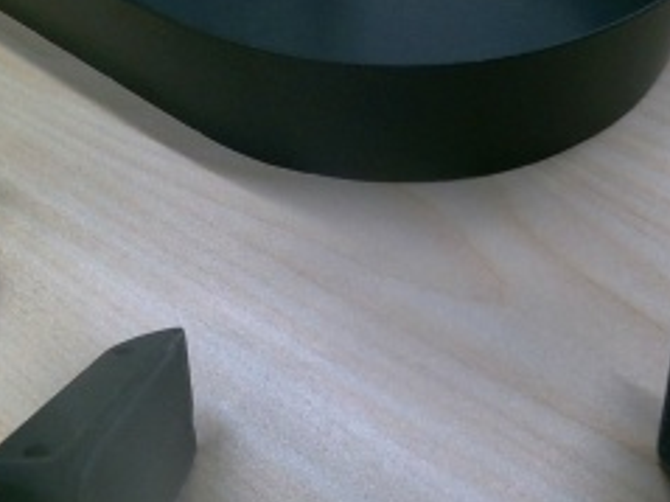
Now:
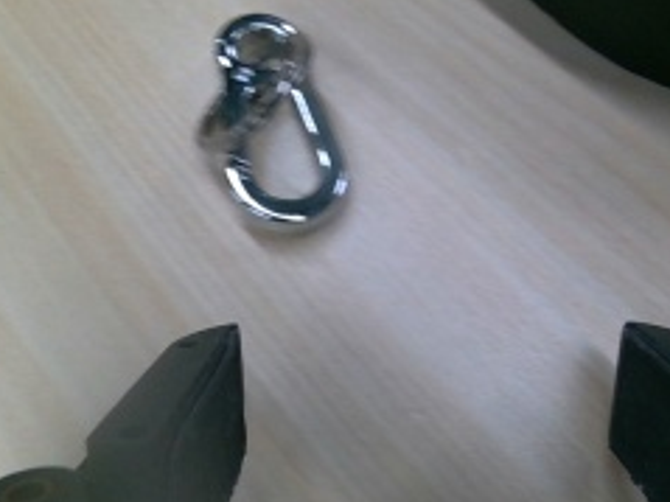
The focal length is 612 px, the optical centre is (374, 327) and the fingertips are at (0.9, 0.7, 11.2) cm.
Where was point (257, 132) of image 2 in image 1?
out of view
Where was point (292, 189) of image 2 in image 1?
out of view
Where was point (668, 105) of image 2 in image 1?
[306, 187]
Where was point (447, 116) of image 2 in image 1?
[96, 224]
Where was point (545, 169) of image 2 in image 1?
[193, 258]
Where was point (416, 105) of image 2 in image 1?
[64, 218]
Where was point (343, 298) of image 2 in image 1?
out of view
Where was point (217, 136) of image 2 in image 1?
out of view
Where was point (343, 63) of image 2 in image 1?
out of view
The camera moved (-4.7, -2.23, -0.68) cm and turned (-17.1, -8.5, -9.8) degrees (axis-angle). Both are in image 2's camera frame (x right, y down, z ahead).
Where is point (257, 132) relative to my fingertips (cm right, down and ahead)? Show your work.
Same point in image 1: out of view, so can't triangulate
Depth by eye ~ 13.0 cm
Right of the camera = (x - centre x) * depth / focal length = (257 - 374) * 13.0 / 612 = -2.5 cm
Down from the camera = (y - centre y) * depth / focal length = (132 - 327) * 13.0 / 612 = -4.1 cm
From the fingertips = (right, down, depth) - fingertips = (-2.5, -4.1, 13.0) - (0.9, 0.7, 11.2) = (-3.4, -4.8, 1.8) cm
Would the fingertips close on that exact spot? no
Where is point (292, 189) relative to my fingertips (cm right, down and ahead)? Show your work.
Same point in image 1: out of view, so can't triangulate
Depth by eye ~ 12.6 cm
Right of the camera = (x - centre x) * depth / focal length = (292 - 374) * 12.6 / 612 = -1.7 cm
Down from the camera = (y - centre y) * depth / focal length = (189 - 327) * 12.6 / 612 = -2.8 cm
From the fingertips = (right, down, depth) - fingertips = (-1.7, -2.8, 12.6) - (0.9, 0.7, 11.2) = (-2.6, -3.5, 1.4) cm
Would the fingertips close on that exact spot? no
